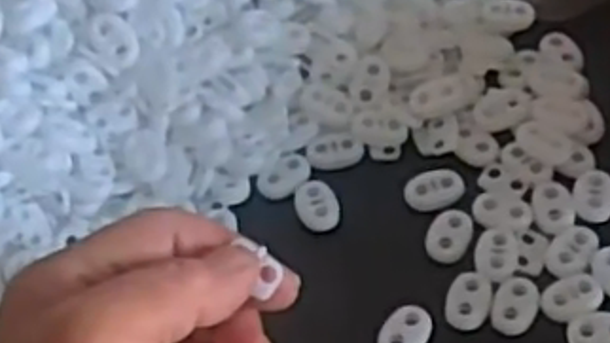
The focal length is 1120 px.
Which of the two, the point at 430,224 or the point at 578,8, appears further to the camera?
the point at 578,8

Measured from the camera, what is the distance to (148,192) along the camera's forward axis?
43.0 centimetres

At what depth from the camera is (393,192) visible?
1.407ft

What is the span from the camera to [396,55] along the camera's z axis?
447 millimetres

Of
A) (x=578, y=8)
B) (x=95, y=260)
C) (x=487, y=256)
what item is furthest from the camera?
(x=578, y=8)

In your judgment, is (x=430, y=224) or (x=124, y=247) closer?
(x=124, y=247)

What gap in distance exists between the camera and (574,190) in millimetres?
418

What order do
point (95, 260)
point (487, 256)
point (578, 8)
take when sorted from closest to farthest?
point (95, 260), point (487, 256), point (578, 8)

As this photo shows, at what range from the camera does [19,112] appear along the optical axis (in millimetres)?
411

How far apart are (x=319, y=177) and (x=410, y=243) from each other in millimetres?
49

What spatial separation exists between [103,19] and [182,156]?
0.196 ft

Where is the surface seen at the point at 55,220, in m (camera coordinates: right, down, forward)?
(-0.092, 0.018, 0.416)

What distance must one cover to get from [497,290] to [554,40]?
12.6 centimetres

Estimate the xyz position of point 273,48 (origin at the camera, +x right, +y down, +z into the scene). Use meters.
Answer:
(-0.012, -0.048, 0.442)

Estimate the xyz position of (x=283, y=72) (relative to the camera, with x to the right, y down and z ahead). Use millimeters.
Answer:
(-9, -39, 443)

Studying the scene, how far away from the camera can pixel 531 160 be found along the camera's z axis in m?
0.43

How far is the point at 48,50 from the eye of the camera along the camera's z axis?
1.391 ft

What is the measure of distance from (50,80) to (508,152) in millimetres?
176

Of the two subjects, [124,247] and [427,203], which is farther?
[427,203]

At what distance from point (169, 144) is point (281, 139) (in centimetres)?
4.4

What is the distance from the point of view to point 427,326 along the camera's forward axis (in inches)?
15.27

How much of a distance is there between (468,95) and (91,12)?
0.15 m

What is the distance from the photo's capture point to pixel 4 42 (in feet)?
1.36
